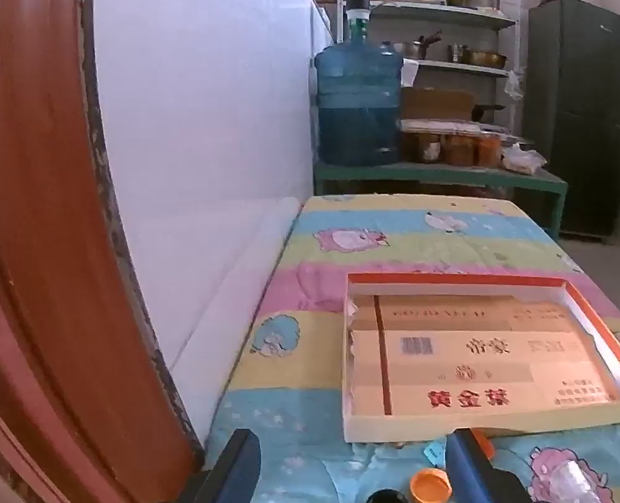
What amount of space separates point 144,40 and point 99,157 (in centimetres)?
9.7

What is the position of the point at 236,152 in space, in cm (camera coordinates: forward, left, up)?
(43.0, 8.4, 11.6)

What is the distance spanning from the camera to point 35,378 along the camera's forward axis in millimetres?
146

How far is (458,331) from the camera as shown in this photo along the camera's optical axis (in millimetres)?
389

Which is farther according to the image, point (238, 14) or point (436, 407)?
point (238, 14)

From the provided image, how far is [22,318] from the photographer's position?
0.14 m

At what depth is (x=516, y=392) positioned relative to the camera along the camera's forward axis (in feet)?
1.00

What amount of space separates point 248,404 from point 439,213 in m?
0.59

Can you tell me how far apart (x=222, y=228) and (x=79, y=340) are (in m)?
0.22

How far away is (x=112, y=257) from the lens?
0.21 m

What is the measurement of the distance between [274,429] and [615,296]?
1797 mm

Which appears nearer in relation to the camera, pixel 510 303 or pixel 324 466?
pixel 324 466

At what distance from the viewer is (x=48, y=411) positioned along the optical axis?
156 mm

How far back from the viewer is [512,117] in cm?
194.5

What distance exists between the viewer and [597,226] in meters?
1.94

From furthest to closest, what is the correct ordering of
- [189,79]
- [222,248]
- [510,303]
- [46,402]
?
[510,303] → [222,248] → [189,79] → [46,402]

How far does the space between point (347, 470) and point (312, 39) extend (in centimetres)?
115.9

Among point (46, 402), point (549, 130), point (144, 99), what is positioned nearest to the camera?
point (46, 402)

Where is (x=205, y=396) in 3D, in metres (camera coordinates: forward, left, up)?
(0.311, 0.093, -0.122)

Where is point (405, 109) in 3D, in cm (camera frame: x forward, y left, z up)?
(117.7, -29.1, 47.4)

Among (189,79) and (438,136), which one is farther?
(438,136)

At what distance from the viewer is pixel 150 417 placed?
0.23 m

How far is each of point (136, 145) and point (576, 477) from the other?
40.3 cm
